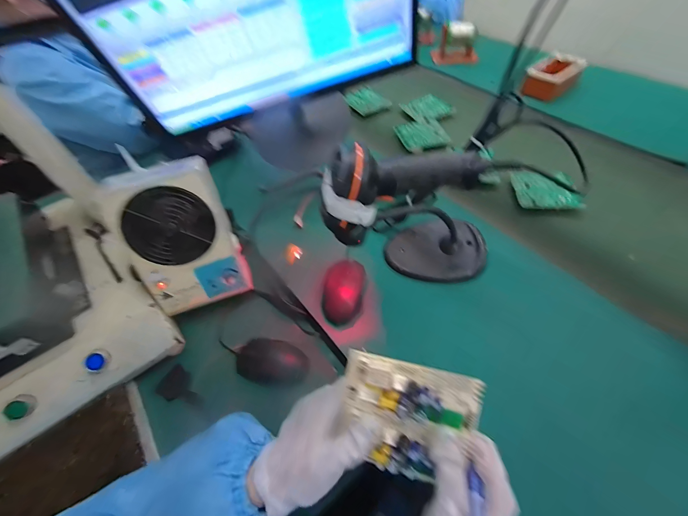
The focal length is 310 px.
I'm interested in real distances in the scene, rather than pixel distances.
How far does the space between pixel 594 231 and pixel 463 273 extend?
241mm

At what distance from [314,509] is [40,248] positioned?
61.5cm

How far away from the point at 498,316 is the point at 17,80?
1131 mm

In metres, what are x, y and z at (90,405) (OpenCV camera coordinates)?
(-0.359, 0.209, 0.438)

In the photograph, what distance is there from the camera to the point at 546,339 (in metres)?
0.553

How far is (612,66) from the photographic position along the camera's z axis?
2.897 feet

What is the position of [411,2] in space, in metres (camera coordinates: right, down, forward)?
(0.093, -0.349, 0.422)

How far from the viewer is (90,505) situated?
303mm

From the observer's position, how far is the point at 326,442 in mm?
259

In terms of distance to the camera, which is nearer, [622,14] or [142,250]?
[142,250]

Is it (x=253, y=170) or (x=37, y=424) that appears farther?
(x=253, y=170)

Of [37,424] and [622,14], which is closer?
[37,424]

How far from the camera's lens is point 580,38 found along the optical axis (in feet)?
2.964

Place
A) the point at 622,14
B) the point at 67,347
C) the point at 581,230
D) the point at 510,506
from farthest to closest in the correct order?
the point at 622,14 → the point at 581,230 → the point at 67,347 → the point at 510,506

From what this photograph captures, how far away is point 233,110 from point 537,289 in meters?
0.634

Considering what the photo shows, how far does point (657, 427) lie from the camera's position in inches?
13.67

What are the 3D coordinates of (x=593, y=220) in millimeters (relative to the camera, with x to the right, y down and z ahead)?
(429, -64, 532)

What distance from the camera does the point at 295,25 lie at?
0.418 meters

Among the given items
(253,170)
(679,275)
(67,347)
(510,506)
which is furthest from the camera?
(253,170)

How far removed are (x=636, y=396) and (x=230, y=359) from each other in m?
0.561

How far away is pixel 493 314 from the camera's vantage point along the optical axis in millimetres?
659

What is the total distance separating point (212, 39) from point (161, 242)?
28.9cm

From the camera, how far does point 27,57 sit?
2.205ft
